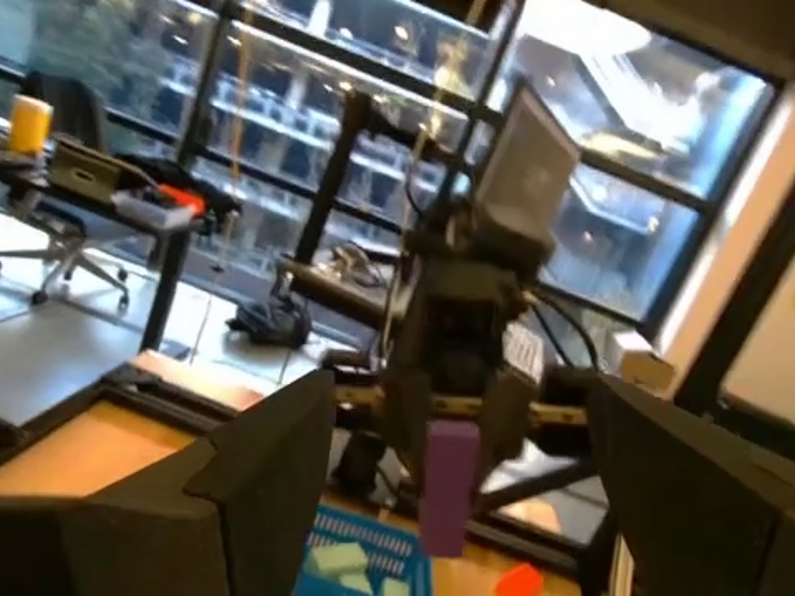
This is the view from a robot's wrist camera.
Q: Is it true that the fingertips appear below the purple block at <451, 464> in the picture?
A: No.
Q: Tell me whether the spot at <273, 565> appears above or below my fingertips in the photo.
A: The spot at <273, 565> appears below the fingertips in the photo.
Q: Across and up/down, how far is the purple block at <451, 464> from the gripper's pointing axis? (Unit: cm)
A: The in-plane displacement from the gripper axis to the purple block at <451, 464> amounts to 0.9 cm right and 11.8 cm down.
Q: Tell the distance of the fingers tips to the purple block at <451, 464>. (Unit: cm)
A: The fingertips are 18.1 cm from the purple block at <451, 464>.
